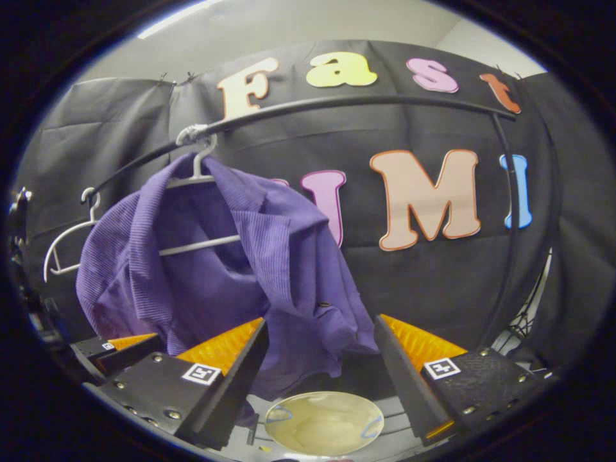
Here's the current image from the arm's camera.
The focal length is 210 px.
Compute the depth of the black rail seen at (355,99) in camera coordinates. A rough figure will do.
Roughly 21 cm
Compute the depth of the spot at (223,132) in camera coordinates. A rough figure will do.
Roughly 58 cm
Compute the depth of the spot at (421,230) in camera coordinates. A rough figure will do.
Roughly 50 cm
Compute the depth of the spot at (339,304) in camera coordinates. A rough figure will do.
Roughly 33 cm
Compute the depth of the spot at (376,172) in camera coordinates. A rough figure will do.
Roughly 50 cm
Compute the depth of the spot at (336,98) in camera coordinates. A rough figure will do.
Roughly 21 cm
